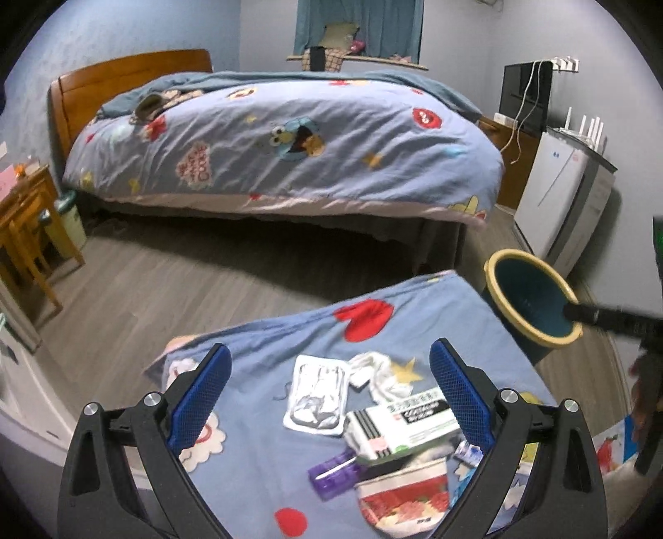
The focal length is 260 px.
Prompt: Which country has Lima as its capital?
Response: Peru

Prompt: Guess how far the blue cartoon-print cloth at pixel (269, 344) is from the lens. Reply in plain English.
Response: The z-distance from the camera to the blue cartoon-print cloth at pixel (269, 344) is 0.319 m.

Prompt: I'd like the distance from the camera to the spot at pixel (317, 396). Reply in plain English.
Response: The spot at pixel (317, 396) has a depth from the camera of 0.272 m.

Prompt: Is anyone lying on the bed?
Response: No, nobody is lying on the bed.

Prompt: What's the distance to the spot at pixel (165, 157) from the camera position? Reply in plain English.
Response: Along the camera's viewing axis, the spot at pixel (165, 157) is 0.650 m out.

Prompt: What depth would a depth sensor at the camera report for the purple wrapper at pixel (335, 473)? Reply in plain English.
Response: The purple wrapper at pixel (335, 473) appears at a camera distance of 0.195 m.

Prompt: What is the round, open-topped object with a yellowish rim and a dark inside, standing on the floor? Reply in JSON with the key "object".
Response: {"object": "bin"}

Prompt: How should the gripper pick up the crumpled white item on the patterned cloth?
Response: Pinch it gently from above.

